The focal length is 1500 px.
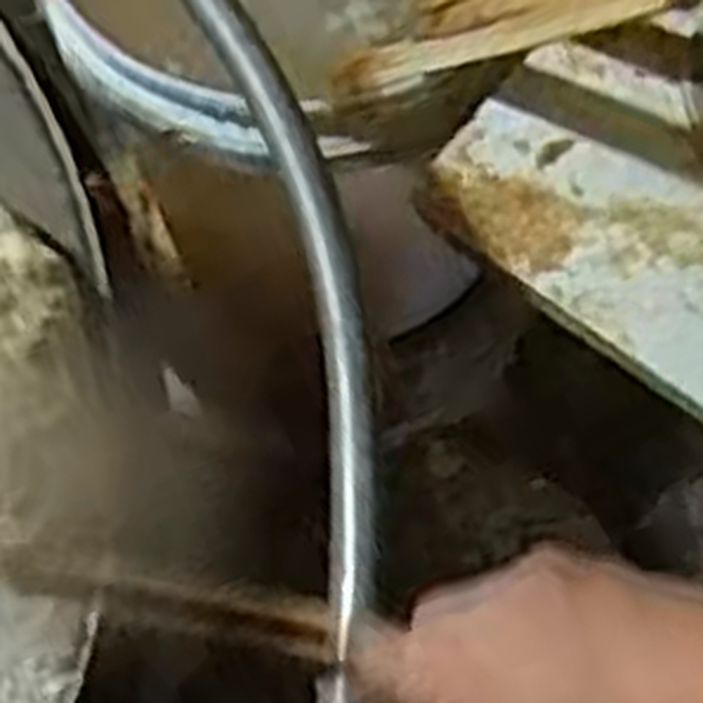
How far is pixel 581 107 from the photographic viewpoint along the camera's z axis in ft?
2.512

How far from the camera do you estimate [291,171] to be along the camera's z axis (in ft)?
1.919

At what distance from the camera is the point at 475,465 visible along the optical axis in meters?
1.119

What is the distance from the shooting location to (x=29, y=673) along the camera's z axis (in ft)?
1.582

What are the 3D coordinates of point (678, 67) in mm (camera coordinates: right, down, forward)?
(163, -142, 747)

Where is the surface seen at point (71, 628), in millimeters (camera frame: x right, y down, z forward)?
(-90, 90, 489)

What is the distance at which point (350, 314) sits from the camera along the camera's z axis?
0.557 meters

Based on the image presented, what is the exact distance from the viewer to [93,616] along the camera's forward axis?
483 millimetres

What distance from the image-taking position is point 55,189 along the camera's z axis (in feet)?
1.821

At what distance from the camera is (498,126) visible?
0.747 metres

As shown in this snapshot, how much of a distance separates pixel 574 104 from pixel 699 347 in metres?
0.152

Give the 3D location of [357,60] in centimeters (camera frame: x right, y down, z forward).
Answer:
(0.4, -16.2, 85.1)

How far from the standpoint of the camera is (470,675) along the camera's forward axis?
427mm
